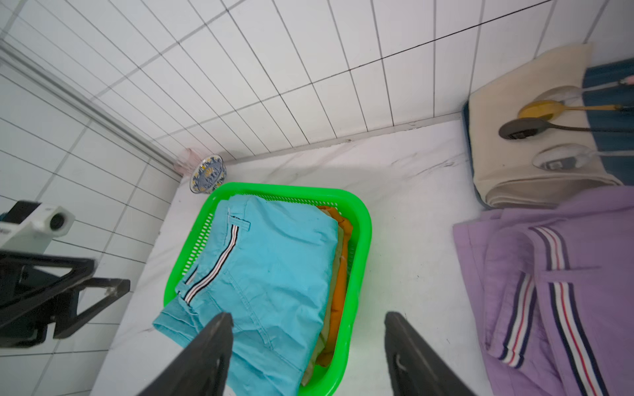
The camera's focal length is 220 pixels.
remaining stroke from fingertips to the green basket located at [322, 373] ... 0.093m
in-hand camera vertical offset from the gripper axis to the green basket ... down: 0.217m
the green basket lateral displacement relative to the gripper ... right: 0.013m
